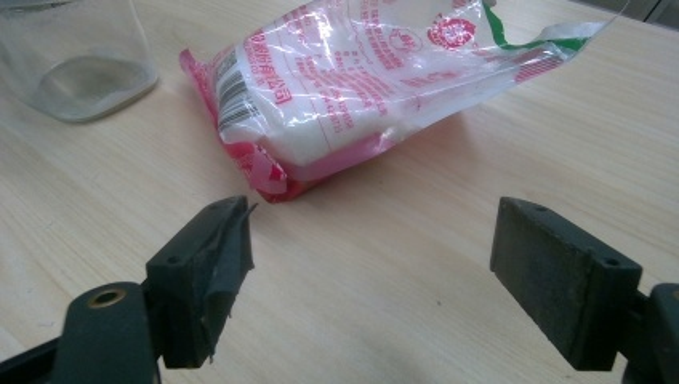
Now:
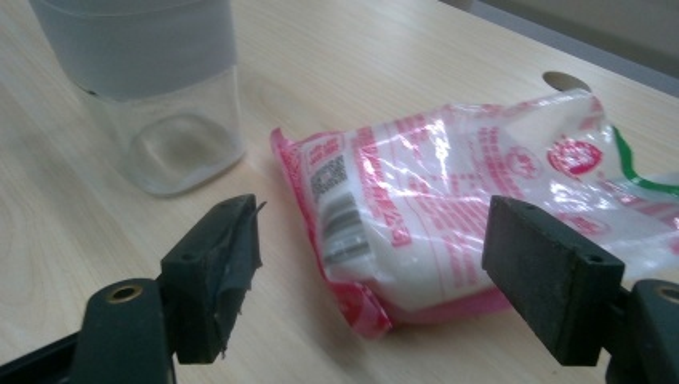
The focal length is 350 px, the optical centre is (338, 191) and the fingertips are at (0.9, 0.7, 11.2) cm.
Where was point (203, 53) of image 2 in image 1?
out of view
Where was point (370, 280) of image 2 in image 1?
[262, 138]
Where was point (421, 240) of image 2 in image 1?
[301, 96]
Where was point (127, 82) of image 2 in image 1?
out of view
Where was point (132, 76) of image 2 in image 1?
out of view
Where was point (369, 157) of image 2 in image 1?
[257, 44]
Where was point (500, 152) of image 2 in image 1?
[383, 34]
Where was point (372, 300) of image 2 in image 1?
[267, 157]
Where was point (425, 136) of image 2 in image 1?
[308, 22]
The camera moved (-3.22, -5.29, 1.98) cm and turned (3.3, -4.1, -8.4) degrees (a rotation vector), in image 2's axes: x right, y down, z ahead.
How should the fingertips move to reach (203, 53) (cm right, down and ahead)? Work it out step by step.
Same point in image 1: out of view, so can't triangulate
Estimated depth ~ 15.7 cm
Right of the camera = (x - centre x) * depth / focal length = (203 - 338) * 15.7 / 350 = -6.1 cm
Down from the camera = (y - centre y) * depth / focal length = (53 - 191) * 15.7 / 350 = -6.2 cm
From the fingertips = (right, down, depth) - fingertips = (-6.1, -6.2, 15.7) - (0.9, 0.7, 11.2) = (-7.0, -6.9, 4.5) cm
Between the fingers? no
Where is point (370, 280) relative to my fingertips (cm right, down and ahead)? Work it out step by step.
Same point in image 1: (262, 138)
Lens distortion: small
With the camera's turn undone = (262, 138) rotated by (-3.3, 4.1, 8.4) degrees = (295, 150)
Parallax in y = 150 - 280 = -130 px
Pixels from centre = 150 - 191 = -41 px
Depth = (focal length * move down - pixels from centre * move ahead) / parallax = (350 * (-5.29) - (-41) * 1.98) / (-130) = (-1851.5 - (-81.18)) / (-130) = -1770.32 / (-130) = 13.6 cm
Right of the camera = (x - centre x) * depth / focal length = (370 - 338) * 13.6 / 350 = 1.2 cm
Down from the camera = (y - centre y) * depth / focal length = (280 - 191) * 13.6 / 350 = 3.5 cm
From the fingertips = (right, down, depth) - fingertips = (1.2, 3.5, 13.6) - (0.9, 0.7, 11.2) = (0.3, 2.8, 2.4) cm
Between the fingers? no
